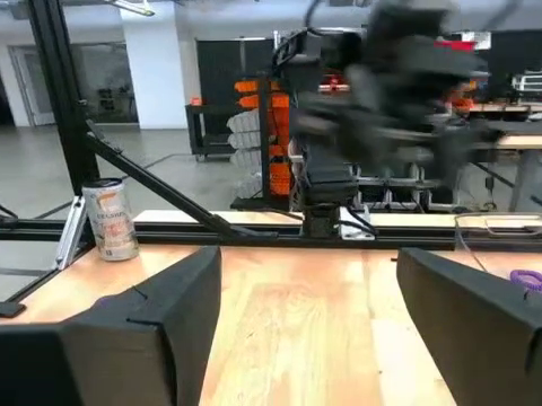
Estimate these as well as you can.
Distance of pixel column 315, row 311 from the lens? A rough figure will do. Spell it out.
fifty-six centimetres
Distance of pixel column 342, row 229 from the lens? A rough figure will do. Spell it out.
seventy-three centimetres
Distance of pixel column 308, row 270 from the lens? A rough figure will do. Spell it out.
sixty-six centimetres
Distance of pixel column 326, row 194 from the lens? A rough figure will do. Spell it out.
sixty-seven centimetres
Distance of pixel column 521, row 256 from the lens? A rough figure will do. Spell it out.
sixty-five centimetres
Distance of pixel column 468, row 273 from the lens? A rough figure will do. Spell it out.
nine centimetres
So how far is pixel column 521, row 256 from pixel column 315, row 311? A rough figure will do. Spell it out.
thirty-seven centimetres
